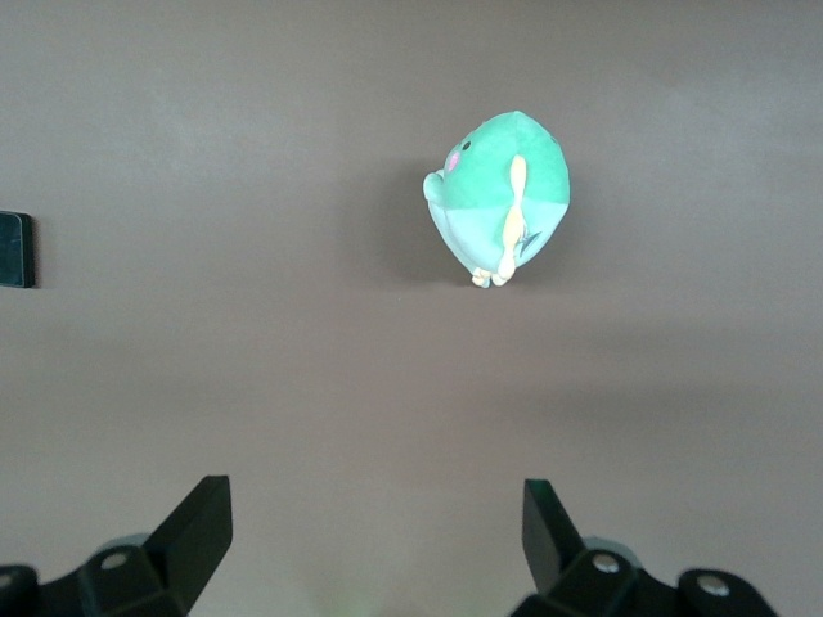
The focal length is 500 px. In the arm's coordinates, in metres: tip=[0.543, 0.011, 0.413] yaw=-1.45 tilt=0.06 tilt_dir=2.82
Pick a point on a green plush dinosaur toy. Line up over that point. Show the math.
Green plush dinosaur toy: at (498, 193)
Where the gripper would land: (410, 301)
Gap right in the picture ≈ 0.073 m
Gap up in the picture ≈ 0.110 m
Picture right, in the arm's axes = (cos(yaw), sin(yaw)) = (cos(-1.45), sin(-1.45)) = (0.121, -0.993)
Picture up, in the arm's axes = (-sin(yaw), cos(yaw)) = (0.993, 0.121)
Move = gap right * picture right + gap up * picture up = 0.073 * (0.121, -0.993) + 0.110 * (0.993, 0.121) = (0.118, -0.059) m
New position = tip + move = (0.543, 0.011) + (0.118, -0.059) = (0.661, -0.048) m
Distance to move = sqrt(0.118^2 + (-0.059)^2) = 0.132 m
Lined up to begin with (within 0.02 m)? 0.132 >= 0.02, so no
